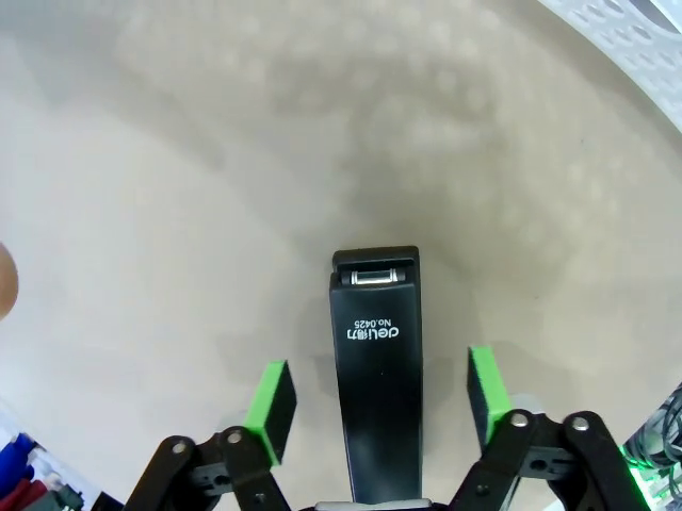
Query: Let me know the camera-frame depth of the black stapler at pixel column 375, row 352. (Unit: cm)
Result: approximately 12.1 cm
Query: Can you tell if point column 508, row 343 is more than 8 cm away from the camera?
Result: yep
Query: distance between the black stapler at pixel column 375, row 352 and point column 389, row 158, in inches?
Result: approximately 2.7 in
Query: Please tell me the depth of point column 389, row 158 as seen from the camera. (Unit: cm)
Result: approximately 13.6 cm
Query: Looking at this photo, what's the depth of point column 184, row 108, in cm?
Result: approximately 13.6 cm
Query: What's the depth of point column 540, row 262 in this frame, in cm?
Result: approximately 14.2 cm
